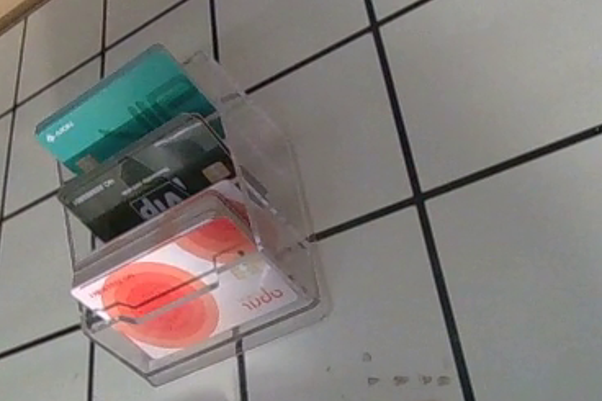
Discarding the one that sits lower in the picture, which of the dark card @ x=152, y=190 or the teal card @ x=120, y=113 is kept?
The teal card

If a perception system reported the teal card @ x=120, y=113's side relative to the gripper in the camera view without error, which side would it report, right or left?
Left

If the photo is trimmed a little at a time from the top, which of the dark card @ x=152, y=190 or the teal card @ x=120, y=113 gets cut off first?
The teal card

To spot the dark card @ x=152, y=190 near the end of an edge-to-edge sweep of the photo, should the sweep begin at the left or right edge?
Right

A crop window starts centred on the image; to bring it closer to the dark card @ x=152, y=190, should it slide left or right?
Left

